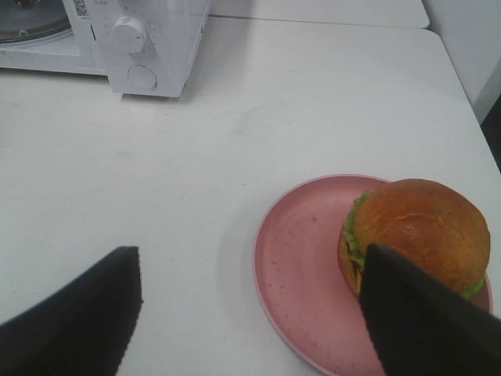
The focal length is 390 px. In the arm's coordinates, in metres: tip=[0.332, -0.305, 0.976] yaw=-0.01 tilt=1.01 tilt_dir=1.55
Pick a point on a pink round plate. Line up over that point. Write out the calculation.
Pink round plate: at (310, 305)
Where the gripper would land: below the image
Error right in the image ≈ 0.066 m
Error up in the image ≈ 0.072 m
Image right, in the arm's axes = (cos(yaw), sin(yaw)) = (cos(-0.01), sin(-0.01)) = (1.000, -0.010)
Image up, in the arm's axes = (-sin(yaw), cos(yaw)) = (0.010, 1.000)
Move = error right × image right + error up × image up = 0.066 × (1.000, -0.010) + 0.072 × (0.010, 1.000) = (0.067, 0.071) m
Goal = tip + move = (0.332, -0.305) + (0.067, 0.071) = (0.399, -0.234) m
Length of the move = √(0.067² + 0.071²) = 0.098 m
Lined up before the move (within 0.02 m)? 0.098 ≥ 0.02, so no
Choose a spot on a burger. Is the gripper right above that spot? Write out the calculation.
Burger: at (418, 217)
Where the gripper would land: below the image
Error right in the image ≈ 0.138 m
Error up in the image ≈ 0.109 m
Image right, in the arm's axes = (cos(yaw), sin(yaw)) = (cos(-0.01), sin(-0.01)) = (1.000, -0.010)
Image up, in the arm's axes = (-sin(yaw), cos(yaw)) = (0.010, 1.000)
Move = error right × image right + error up × image up = 0.138 × (1.000, -0.010) + 0.109 × (0.010, 1.000) = (0.139, 0.108) m
Goal = tip + move = (0.332, -0.305) + (0.139, 0.108) = (0.471, -0.197) m
Length of the move = √(0.139² + 0.108²) = 0.176 m
Lined up (within 0.02 m)? 0.176 ≥ 0.02, so no
